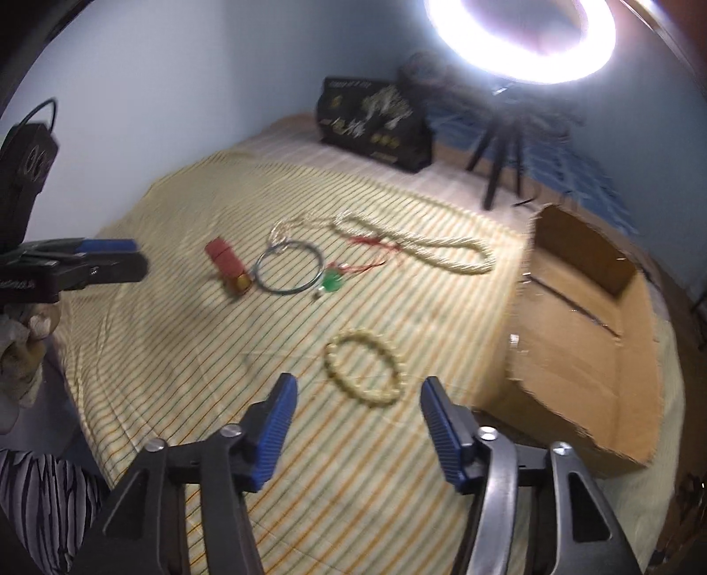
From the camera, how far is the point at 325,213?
It's about 0.320 m away.
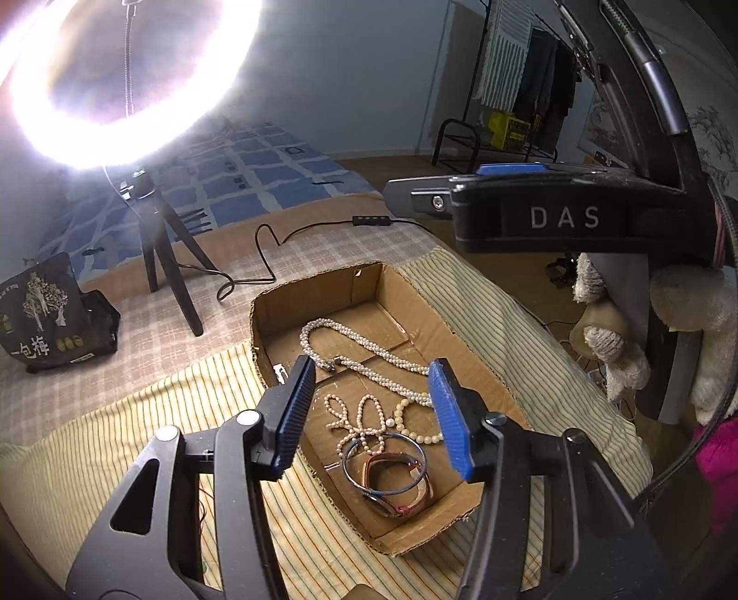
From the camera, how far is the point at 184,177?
It's about 0.665 m away.
